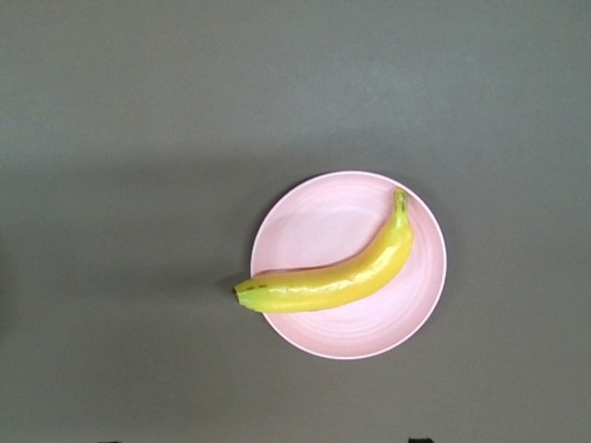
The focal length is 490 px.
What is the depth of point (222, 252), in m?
0.510
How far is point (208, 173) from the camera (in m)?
0.488
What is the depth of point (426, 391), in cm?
55.5
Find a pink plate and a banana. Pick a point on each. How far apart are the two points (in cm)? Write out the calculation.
Pink plate: at (332, 214), depth ≈ 49.2 cm
Banana: at (321, 288), depth ≈ 47.7 cm
Offset in the image plane ≈ 7.5 cm
Depth offset = 49.2 − 47.7 = 1.5 cm
Distance = √(offset in the image plane² + depth offset²) = √(7.5² + 1.5²) = 7.6 cm
